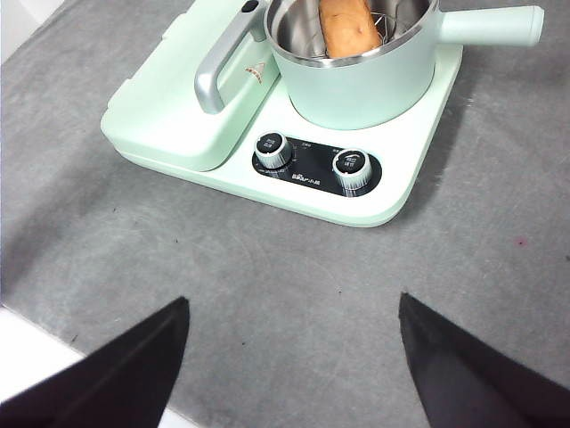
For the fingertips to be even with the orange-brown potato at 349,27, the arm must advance 28.9 centimeters.
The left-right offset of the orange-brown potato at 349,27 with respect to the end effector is 5.1 centimeters right.
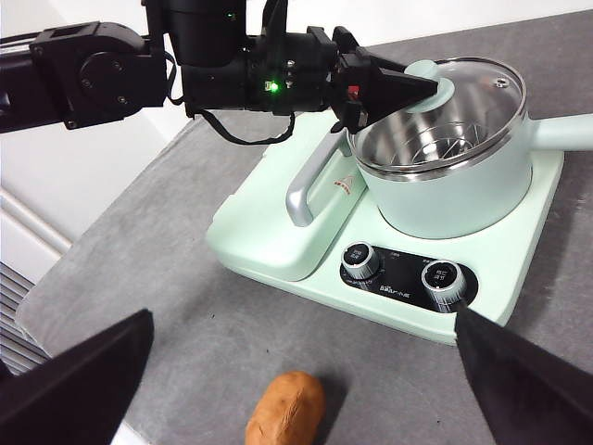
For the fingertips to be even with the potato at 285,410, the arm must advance 17.5 centimeters.
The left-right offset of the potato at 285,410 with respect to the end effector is 1.6 centimeters left.
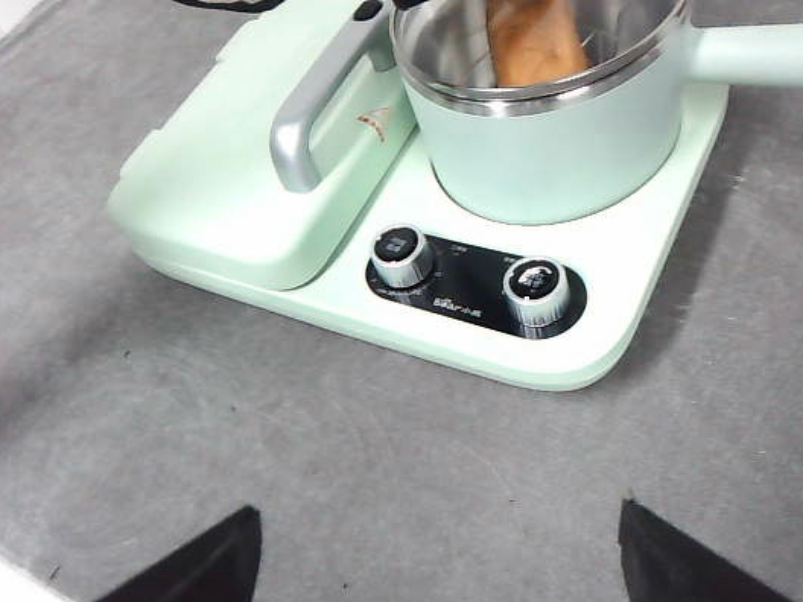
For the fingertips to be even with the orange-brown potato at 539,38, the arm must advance 29.2 centimeters.
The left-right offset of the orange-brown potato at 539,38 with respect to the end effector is 5.3 centimeters right.
